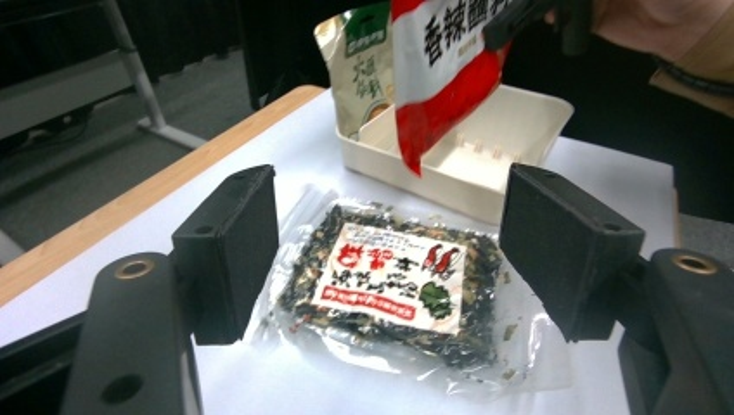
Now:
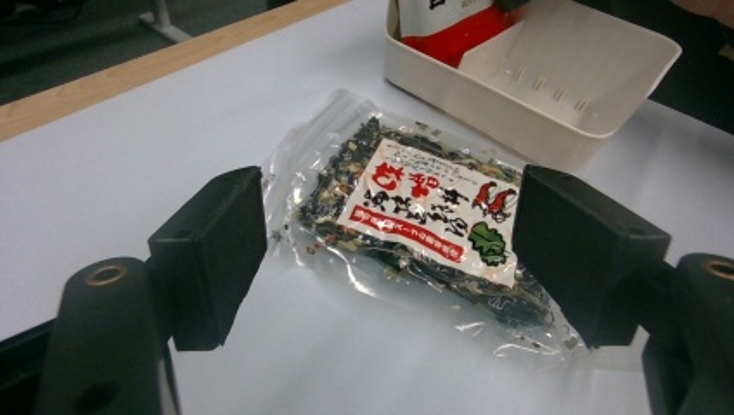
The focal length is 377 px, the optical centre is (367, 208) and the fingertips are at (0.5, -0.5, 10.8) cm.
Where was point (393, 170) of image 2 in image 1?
[355, 249]
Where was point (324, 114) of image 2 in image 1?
[296, 210]
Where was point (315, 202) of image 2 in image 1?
[293, 289]
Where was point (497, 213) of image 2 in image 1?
[443, 271]
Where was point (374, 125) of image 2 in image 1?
[337, 212]
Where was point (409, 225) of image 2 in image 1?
[369, 295]
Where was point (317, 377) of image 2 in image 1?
out of view
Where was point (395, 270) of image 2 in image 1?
[360, 336]
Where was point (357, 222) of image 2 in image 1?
[327, 300]
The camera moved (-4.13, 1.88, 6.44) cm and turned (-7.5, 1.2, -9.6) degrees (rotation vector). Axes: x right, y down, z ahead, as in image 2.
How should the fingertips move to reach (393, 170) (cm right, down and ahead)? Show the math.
Match in image 1: (355, 249)
Lens distortion: small
Without the rotation = (355, 249) rotated by (7.5, -1.2, 9.6) degrees = (345, 197)
Shift in x = 345 - 393 = -48 px
Pixels from centre = 345 - 367 = -22 px
Depth = (focal length * move right - pixels from centre * move ahead) / shift = (377 * (-4.13) - (-22) * 6.44) / (-48) = (-1557.01 - (-141.68)) / (-48) = -1415.33 / (-48) = 29.5 cm
Right of the camera = (x - centre x) * depth / focal length = (393 - 367) * 29.5 / 377 = 2.0 cm
Down from the camera = (y - centre y) * depth / focal length = (170 - 208) * 29.5 / 377 = -3.0 cm
From the fingertips = (right, down, depth) - fingertips = (2.0, -3.0, 29.5) - (0.5, -0.5, 10.8) = (1.5, -2.5, 18.7) cm
Between the fingers? no
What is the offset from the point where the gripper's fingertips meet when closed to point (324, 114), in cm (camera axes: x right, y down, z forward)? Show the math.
Match in image 1: (296, 210)
Lens distortion: small
Without the rotation = (296, 210) rotated by (7.5, -1.2, 9.6) degrees = (292, 148)
Shift in y = 148 - 114 = 34 px
Pixels from centre = 148 - 208 = -60 px
Depth = (focal length * move down - pixels from centre * move ahead) / shift = (377 * 1.88 - (-60) * 6.44) / 34 = (708.76 - (-386.4)) / 34 = 1095.16 / 34 = 32.2 cm
Right of the camera = (x - centre x) * depth / focal length = (324 - 367) * 32.2 / 377 = -3.7 cm
Down from the camera = (y - centre y) * depth / focal length = (114 - 208) * 32.2 / 377 = -8.0 cm
From the fingertips = (right, down, depth) - fingertips = (-3.7, -8.0, 32.2) - (0.5, -0.5, 10.8) = (-4.2, -7.5, 21.4) cm
Between the fingers? no
